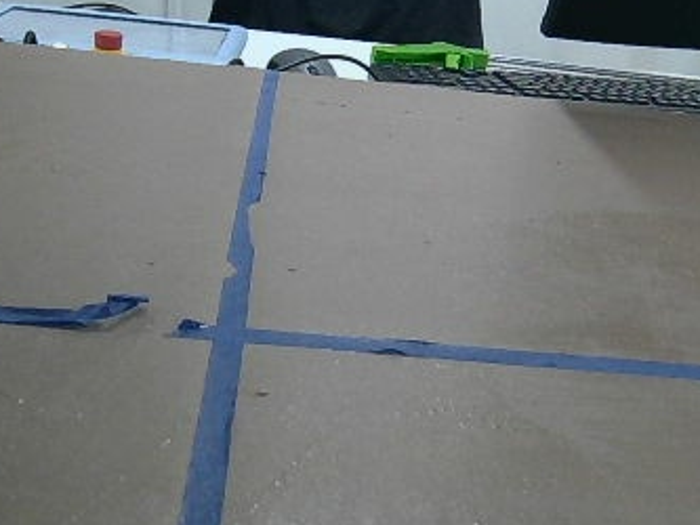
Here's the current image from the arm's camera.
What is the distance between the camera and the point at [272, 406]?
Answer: approx. 11.7 inches
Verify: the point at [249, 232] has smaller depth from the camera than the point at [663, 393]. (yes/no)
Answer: no
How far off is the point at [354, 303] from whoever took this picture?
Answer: approx. 14.5 inches
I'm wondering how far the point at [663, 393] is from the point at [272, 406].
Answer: approx. 5.3 inches
